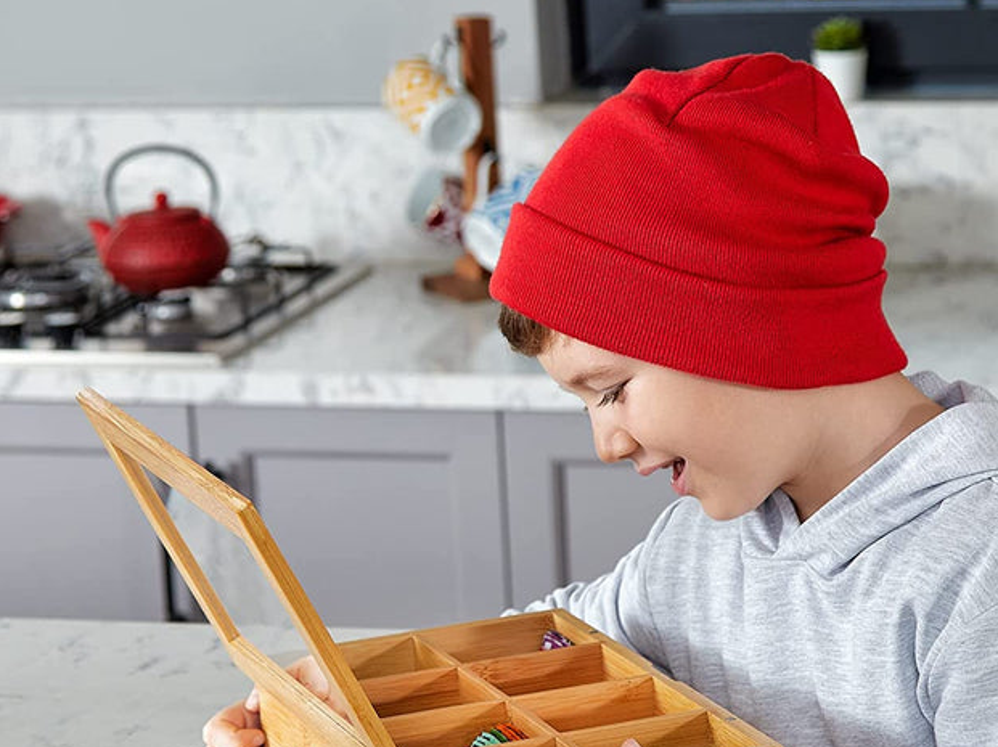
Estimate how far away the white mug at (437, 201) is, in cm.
281.8
